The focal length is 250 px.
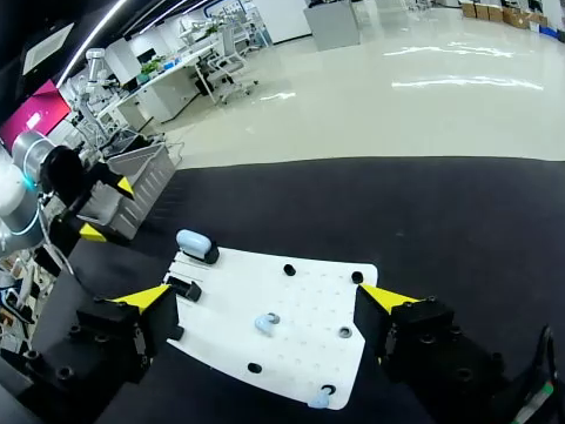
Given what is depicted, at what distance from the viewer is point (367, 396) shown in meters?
0.176

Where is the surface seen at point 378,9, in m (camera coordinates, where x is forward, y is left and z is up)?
(3.997, -2.295, 4.631)

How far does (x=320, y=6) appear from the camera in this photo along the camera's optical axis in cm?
274.2

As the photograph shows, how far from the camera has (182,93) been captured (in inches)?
139.09

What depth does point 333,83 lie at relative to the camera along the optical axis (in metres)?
2.330

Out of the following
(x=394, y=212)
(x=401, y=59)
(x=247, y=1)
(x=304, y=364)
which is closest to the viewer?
(x=304, y=364)

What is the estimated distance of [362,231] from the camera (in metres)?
0.296

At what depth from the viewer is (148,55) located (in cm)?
438.8

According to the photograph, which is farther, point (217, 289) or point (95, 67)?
point (95, 67)

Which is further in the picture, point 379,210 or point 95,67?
point 95,67

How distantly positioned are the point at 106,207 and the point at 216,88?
344.7cm

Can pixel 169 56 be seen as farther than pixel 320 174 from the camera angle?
Yes

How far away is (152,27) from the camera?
4211mm

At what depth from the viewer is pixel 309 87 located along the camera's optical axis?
2453 millimetres

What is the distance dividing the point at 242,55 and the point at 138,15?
279.0 cm

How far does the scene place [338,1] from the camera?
2.624m

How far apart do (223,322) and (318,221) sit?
7.05 inches

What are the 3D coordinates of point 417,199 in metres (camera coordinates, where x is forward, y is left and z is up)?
(0.293, -0.178, 0.016)

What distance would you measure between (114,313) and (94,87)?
293.3cm

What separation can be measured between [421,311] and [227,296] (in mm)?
265

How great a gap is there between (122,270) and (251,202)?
0.292 m

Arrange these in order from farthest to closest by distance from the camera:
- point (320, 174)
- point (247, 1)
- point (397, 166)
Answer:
point (247, 1) → point (320, 174) → point (397, 166)

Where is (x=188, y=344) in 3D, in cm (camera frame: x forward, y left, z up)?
(26.8, 11.7, -17.1)
